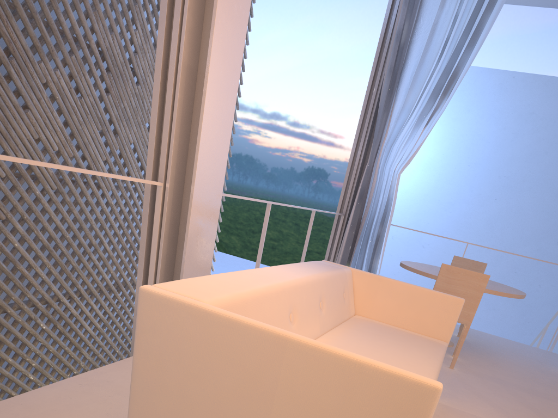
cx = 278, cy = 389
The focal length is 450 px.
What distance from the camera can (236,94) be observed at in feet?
3.97

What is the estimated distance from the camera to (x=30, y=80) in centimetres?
236

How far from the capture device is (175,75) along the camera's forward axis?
1117 millimetres

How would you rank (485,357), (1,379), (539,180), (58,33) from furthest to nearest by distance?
(539,180) → (1,379) → (58,33) → (485,357)

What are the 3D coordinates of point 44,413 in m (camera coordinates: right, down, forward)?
(-0.50, 0.05, 0.96)

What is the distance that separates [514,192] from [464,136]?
129 cm

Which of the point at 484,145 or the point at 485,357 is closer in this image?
the point at 485,357

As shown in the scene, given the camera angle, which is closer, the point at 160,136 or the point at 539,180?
the point at 160,136

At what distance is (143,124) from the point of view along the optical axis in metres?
3.32

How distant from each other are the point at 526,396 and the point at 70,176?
2.94m

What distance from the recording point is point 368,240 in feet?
9.37

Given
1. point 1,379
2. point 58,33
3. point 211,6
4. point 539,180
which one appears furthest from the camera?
point 539,180

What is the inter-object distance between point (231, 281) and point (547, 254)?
8.53 meters

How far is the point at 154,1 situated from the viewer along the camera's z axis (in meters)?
3.03

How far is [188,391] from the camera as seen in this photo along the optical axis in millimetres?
750

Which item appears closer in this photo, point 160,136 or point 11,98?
point 160,136

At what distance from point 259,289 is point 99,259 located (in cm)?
296

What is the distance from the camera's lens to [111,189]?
322cm

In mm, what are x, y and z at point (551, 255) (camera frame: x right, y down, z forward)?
(4670, -2289, 7677)

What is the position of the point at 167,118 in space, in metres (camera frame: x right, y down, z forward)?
(-0.29, -0.70, 1.15)

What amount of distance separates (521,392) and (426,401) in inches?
58.2

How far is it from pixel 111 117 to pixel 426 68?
79.2 inches

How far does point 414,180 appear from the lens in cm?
816
